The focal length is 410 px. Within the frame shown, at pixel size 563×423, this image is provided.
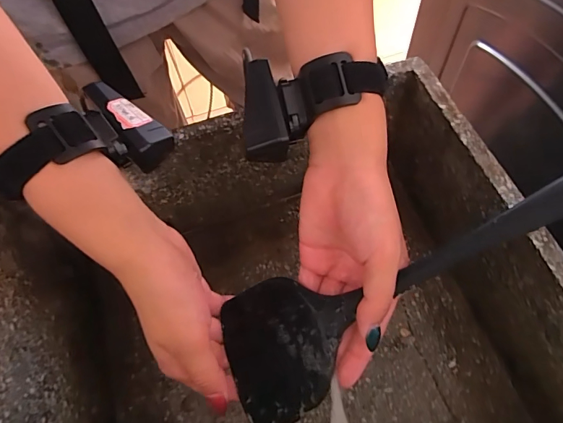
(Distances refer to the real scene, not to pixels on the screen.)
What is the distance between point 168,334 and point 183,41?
39.9 cm

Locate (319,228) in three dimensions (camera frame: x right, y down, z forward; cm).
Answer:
(2.7, 1.0, 27.5)

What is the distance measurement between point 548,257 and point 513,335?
136 mm

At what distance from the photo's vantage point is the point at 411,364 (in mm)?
499

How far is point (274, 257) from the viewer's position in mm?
569

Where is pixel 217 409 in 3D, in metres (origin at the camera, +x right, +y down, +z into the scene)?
(-0.040, 0.126, 0.275)

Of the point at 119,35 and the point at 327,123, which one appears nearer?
the point at 327,123

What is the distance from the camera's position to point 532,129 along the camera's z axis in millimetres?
713

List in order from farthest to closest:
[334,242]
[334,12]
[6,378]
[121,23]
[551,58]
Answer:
[551,58], [121,23], [6,378], [334,242], [334,12]

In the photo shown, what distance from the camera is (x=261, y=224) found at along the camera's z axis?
58.9cm

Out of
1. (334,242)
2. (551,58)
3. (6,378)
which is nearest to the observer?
(334,242)

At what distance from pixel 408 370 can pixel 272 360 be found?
27.5 cm

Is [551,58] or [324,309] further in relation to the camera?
[551,58]

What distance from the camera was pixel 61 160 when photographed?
0.789ft

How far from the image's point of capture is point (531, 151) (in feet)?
2.36

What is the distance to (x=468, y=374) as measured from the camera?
19.15 inches

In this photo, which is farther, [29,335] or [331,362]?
[29,335]

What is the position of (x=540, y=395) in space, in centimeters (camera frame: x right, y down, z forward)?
(26.6, 18.6, 42.5)

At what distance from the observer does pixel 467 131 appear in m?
0.39

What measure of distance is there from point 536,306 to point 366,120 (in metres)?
0.26

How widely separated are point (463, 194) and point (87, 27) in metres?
0.40

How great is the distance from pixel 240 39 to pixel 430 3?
330 mm

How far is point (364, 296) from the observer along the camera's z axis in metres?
0.25
